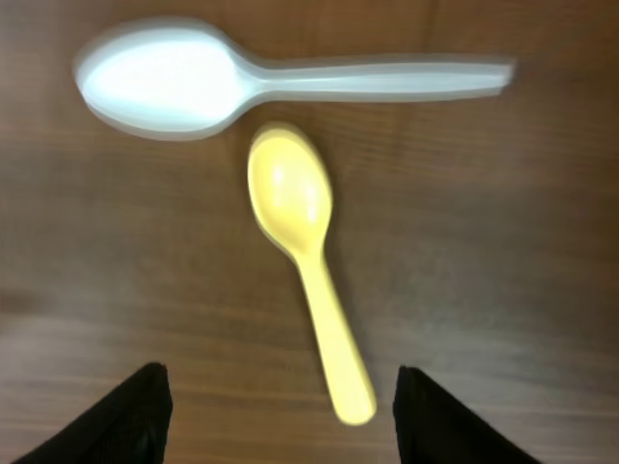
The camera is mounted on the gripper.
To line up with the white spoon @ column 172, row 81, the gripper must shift left.
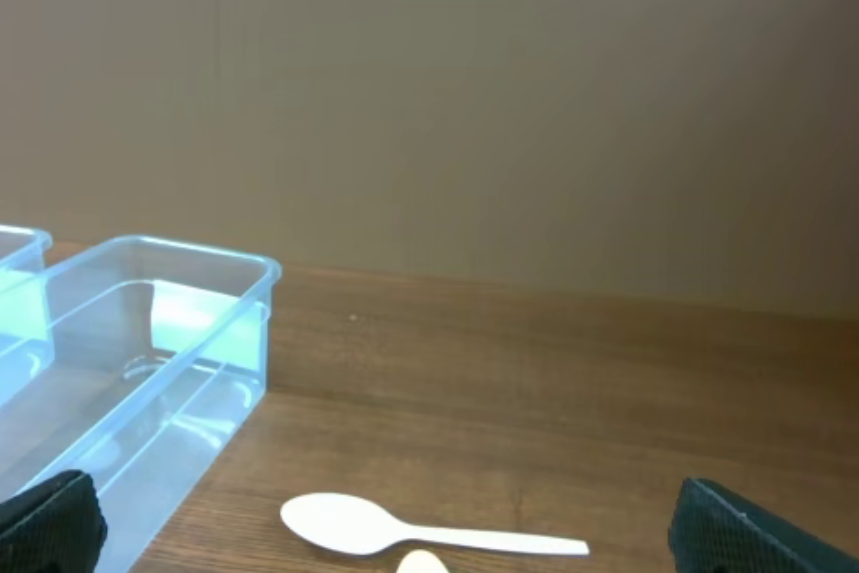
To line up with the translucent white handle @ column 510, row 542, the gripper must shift right.
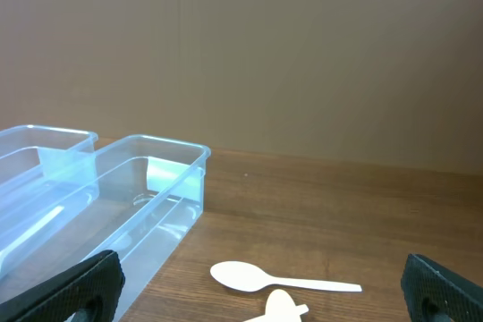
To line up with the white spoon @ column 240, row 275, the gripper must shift left.
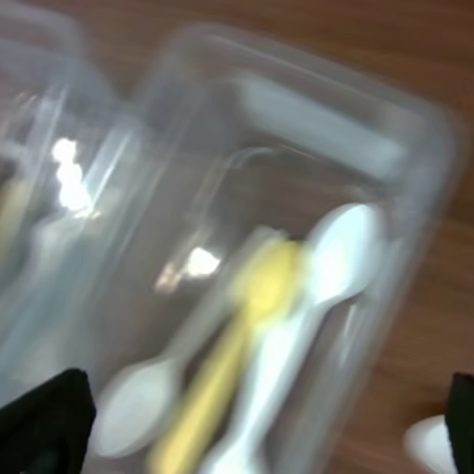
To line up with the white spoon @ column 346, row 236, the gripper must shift right.
